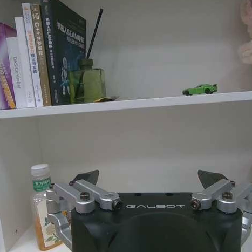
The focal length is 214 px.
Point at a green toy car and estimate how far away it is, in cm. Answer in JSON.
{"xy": [200, 89], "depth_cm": 49.7}
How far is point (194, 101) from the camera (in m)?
0.453
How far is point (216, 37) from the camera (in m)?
0.659
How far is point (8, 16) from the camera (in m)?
0.582
